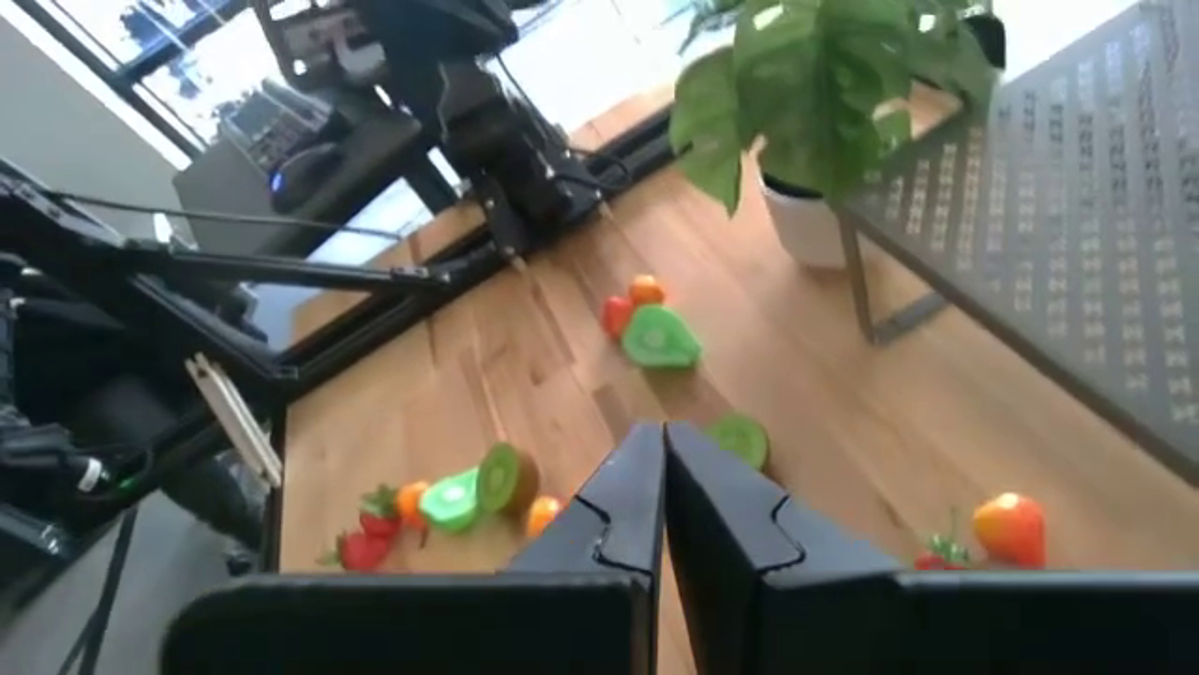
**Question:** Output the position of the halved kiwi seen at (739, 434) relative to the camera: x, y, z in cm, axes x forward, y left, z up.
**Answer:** (38.3, -8.0, -6.0)

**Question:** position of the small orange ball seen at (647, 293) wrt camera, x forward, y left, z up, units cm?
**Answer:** (50.5, -2.9, 3.7)

